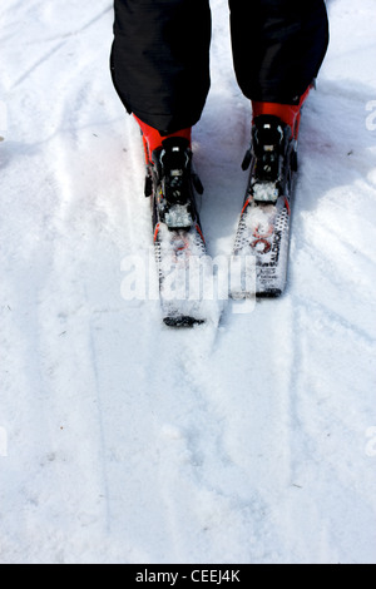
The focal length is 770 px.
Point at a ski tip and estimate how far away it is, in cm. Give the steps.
Pixel: (182, 321)
Edge pixels: (163, 321), (203, 321)
Size in the image = 203 - 163 = 40 px
Physical size ≈ 9.8 cm
Depth = focal length × physical size / size in the image = 770 × 9.8 / 40 = 188.7 cm
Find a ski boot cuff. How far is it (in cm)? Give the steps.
Pixel: (158, 138)
Edge pixels: (143, 138), (191, 135)
Size in the image = √((191 - 143)² + (138 - 135)²) = 48 px
Physical size ≈ 12.7 cm
Depth = focal length × physical size / size in the image = 770 × 12.7 / 48 = 203.7 cm
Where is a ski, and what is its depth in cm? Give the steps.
Pixel: (178, 233)
Edge pixels: (168, 138), (186, 326)
Size in the image = √((186 - 168)² + (326 - 138)²) = 189 px
Physical size ≈ 48.9 cm
Depth = focal length × physical size / size in the image = 770 × 48.9 / 189 = 199.2 cm
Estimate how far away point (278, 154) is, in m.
2.05
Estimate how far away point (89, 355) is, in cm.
185.7
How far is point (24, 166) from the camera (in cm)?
226.8
